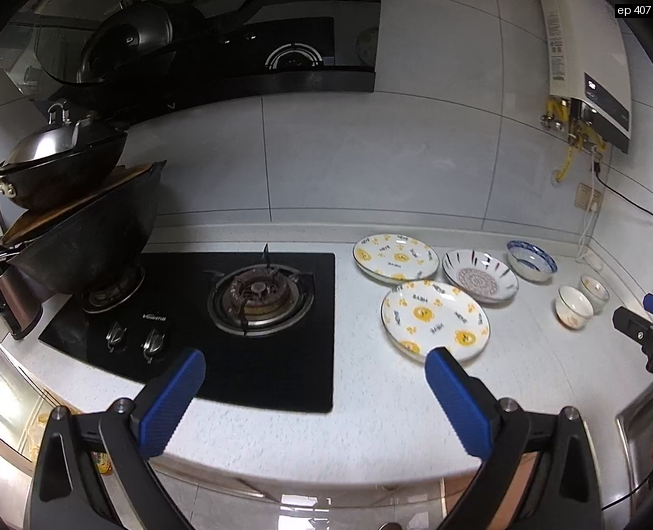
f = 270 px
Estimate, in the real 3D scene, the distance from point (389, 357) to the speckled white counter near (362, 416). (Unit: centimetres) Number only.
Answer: 10.7
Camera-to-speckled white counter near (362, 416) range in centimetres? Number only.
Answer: 29.2
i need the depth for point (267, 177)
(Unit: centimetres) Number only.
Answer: 58.4
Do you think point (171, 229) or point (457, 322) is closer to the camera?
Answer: point (457, 322)
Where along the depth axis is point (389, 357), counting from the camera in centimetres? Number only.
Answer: 37.2
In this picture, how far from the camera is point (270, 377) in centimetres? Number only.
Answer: 33.7
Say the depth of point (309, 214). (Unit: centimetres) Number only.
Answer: 63.5
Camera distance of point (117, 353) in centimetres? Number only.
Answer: 33.4
